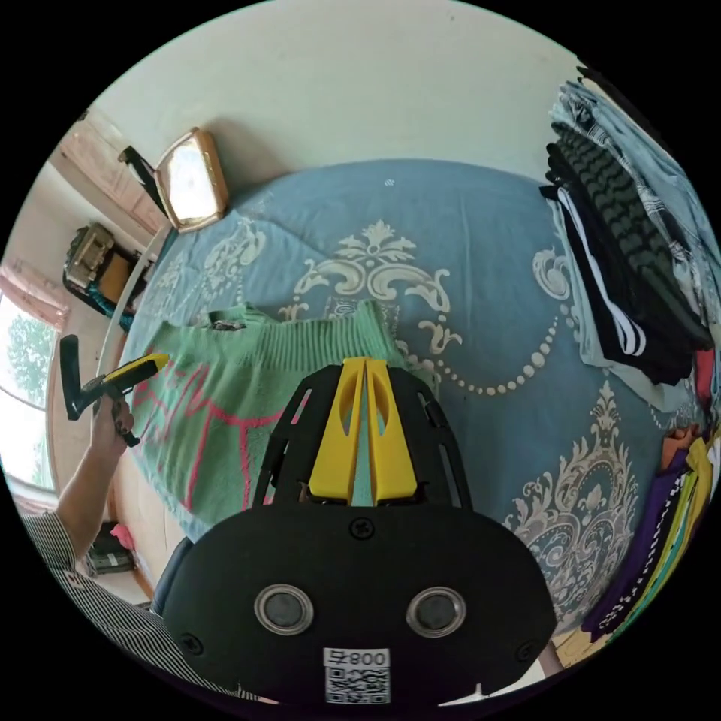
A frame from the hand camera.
Q1. what depth is point (469, 325) at
(Unit: cm) Just the number.
A1. 29

Q2. Looking at this photo, what's the depth of point (273, 345), in cm? Just the number.
A2. 32

Q3. distance from point (469, 325) to point (307, 256), in cm? Just the number.
A3. 34

